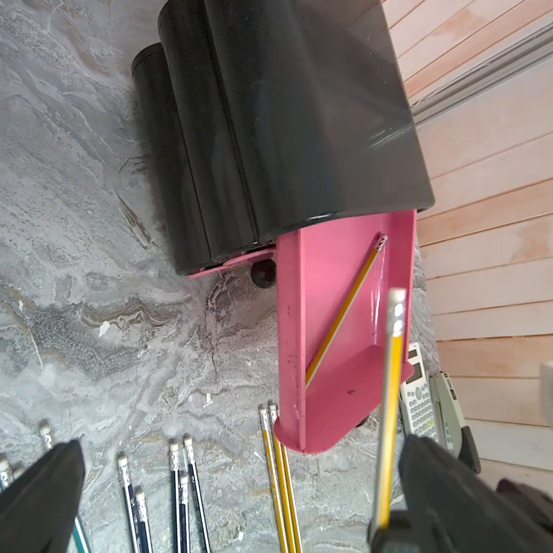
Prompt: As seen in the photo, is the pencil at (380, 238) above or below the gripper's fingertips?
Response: above

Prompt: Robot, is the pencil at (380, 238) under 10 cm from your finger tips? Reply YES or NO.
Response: NO

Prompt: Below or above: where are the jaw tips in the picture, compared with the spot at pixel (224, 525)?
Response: above

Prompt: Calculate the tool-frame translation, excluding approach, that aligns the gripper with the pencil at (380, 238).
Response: 13.3 cm right / 4.4 cm down

